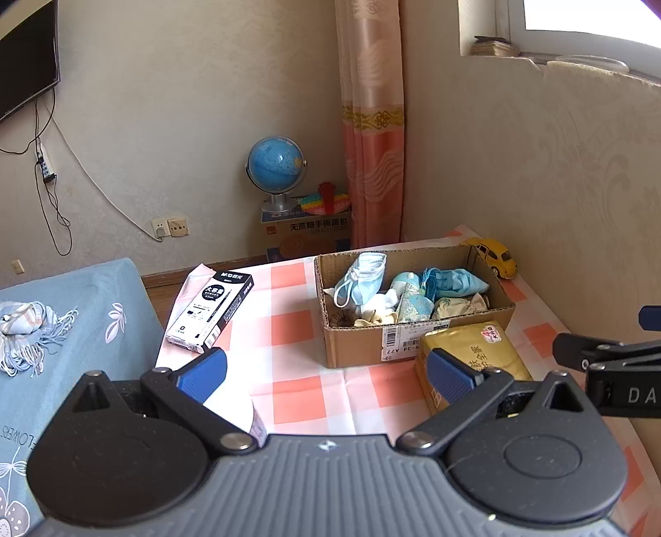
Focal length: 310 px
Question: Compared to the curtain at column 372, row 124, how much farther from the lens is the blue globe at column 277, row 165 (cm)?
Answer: From the camera, the blue globe at column 277, row 165 is more distant than the curtain at column 372, row 124 by 23.8 centimeters.

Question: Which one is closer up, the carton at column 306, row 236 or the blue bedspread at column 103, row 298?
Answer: When the carton at column 306, row 236 and the blue bedspread at column 103, row 298 are compared by distance to the camera, the closer is the blue bedspread.

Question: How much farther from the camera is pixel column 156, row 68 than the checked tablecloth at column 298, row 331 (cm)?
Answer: Behind the checked tablecloth at column 298, row 331, at a greater camera distance, sits pixel column 156, row 68, by 45.0 centimeters.

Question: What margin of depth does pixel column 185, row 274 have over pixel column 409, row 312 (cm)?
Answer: How much farther pixel column 185, row 274 is than pixel column 409, row 312 from the camera: 105.1 centimeters.

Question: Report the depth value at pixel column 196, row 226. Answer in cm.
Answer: The range from the camera to pixel column 196, row 226 is 128.3 centimeters.

